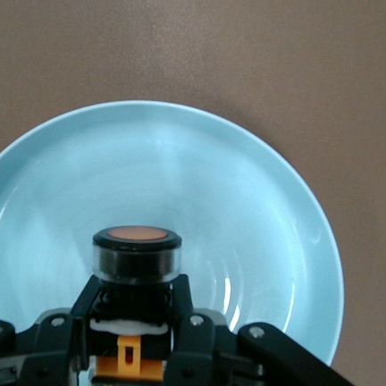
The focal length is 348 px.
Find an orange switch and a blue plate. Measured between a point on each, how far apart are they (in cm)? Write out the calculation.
Orange switch: at (136, 257), depth ≈ 12.3 cm
Blue plate: at (32, 189), depth ≈ 16.5 cm
Offset across the image ≈ 5.7 cm
Depth offset = 16.5 - 12.3 = 4.2 cm
Distance = √(offset across the image² + depth offset²) = √(5.7² + 4.2²) = 7.1 cm
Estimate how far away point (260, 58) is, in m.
0.162
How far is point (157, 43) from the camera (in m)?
0.162
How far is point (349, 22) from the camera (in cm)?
15.9
